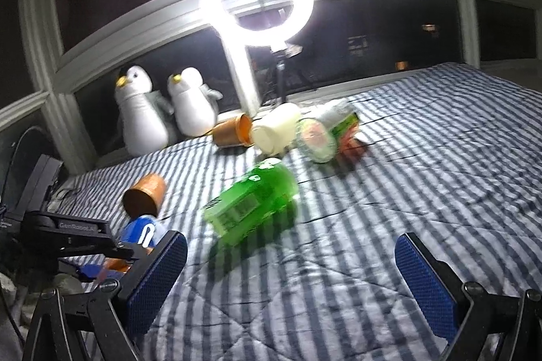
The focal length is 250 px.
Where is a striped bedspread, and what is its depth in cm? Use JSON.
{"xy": [305, 314], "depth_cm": 20.2}
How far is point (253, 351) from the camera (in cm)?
17.6
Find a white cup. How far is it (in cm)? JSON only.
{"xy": [272, 133], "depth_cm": 46.2}
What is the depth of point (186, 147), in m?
0.644
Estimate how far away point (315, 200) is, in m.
0.348
